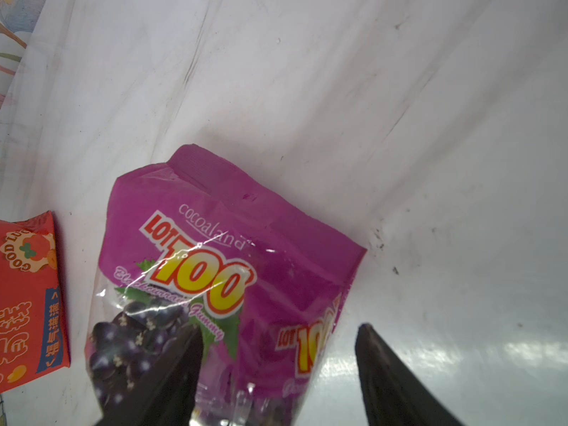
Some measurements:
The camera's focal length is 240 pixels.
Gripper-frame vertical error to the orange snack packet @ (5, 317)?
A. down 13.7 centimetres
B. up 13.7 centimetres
A
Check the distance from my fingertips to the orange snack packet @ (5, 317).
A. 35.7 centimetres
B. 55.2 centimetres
A
